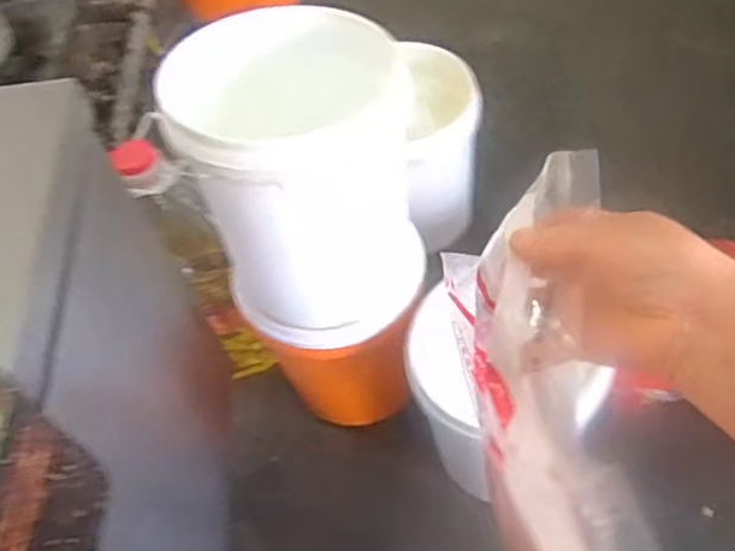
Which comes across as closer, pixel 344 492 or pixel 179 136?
pixel 179 136

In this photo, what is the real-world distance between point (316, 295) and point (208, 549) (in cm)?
42.0

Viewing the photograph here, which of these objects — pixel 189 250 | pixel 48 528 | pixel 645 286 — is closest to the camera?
pixel 645 286

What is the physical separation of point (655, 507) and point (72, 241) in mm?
969

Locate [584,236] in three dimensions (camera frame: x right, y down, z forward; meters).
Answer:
(0.101, -0.018, 0.339)

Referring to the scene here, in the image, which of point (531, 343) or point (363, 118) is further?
point (363, 118)

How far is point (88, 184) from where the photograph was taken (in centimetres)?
91.0

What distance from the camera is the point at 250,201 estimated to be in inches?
37.44

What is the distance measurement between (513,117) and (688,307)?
5.355ft

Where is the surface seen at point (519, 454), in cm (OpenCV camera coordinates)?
(7.9, 9.3, 37.7)

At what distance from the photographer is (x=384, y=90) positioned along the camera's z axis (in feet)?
3.29

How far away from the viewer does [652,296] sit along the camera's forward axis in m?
0.31

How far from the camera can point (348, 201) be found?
3.387 ft

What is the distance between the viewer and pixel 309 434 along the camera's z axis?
58.45 inches

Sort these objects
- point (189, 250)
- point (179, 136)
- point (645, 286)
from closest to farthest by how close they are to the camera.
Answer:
1. point (645, 286)
2. point (179, 136)
3. point (189, 250)

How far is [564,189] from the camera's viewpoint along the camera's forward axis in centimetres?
36.9

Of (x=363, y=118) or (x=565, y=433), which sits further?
(x=363, y=118)

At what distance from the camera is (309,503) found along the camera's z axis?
1412mm

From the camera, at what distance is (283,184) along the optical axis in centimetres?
92.6

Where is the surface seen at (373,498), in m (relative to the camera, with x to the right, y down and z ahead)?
(0.016, 0.429, 1.422)

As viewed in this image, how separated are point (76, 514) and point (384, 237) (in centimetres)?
67.0

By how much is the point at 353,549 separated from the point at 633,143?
1.20 meters

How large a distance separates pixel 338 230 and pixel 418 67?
560mm
